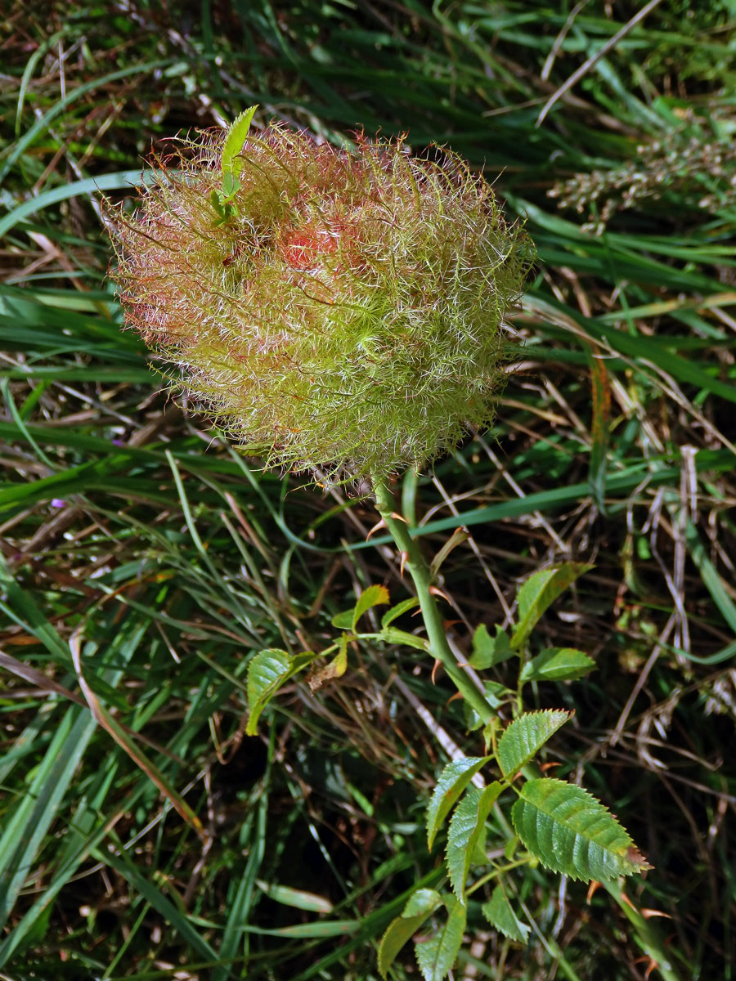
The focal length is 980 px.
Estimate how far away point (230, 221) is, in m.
0.14
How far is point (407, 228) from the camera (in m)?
0.14
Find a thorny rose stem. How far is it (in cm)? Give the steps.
Pixel: (428, 602)
Opposite edges: (377, 480), (482, 721)
Apparent size = √((482 - 377)² + (721 - 480)²) = 263 px
Physical size ≈ 4.6 cm
Distance = focal length × physical size / apparent size = 980 × 4.6 / 263 = 17.1 cm
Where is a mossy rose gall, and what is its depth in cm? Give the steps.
Pixel: (325, 295)
Opposite edges: (111, 221), (500, 357)
Apparent size = √((500 - 111)² + (357 - 221)²) = 412 px
Physical size ≈ 6.0 cm
Distance = focal length × physical size / apparent size = 980 × 6.0 / 412 = 14.3 cm
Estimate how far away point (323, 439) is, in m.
0.15
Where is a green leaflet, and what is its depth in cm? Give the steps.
Pixel: (573, 832)
Opposite edges: (519, 796), (639, 871)
Apparent size = √((639 - 519)² + (871 - 796)²) = 142 px
Physical size ≈ 2.3 cm
Distance = focal length × physical size / apparent size = 980 × 2.3 / 142 = 15.9 cm
